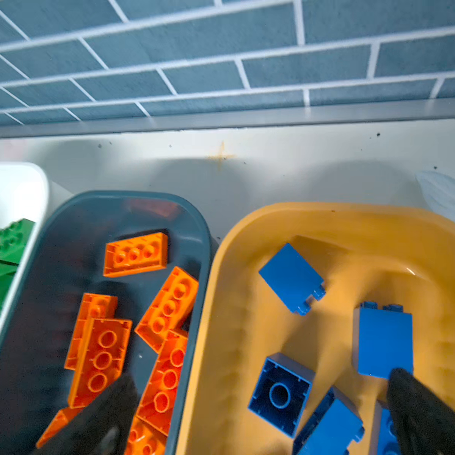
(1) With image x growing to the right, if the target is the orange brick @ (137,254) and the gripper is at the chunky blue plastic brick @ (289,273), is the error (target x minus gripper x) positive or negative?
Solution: negative
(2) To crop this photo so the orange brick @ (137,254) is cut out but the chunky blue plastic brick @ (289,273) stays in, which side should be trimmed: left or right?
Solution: left
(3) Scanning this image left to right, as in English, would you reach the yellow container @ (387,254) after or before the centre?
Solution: after
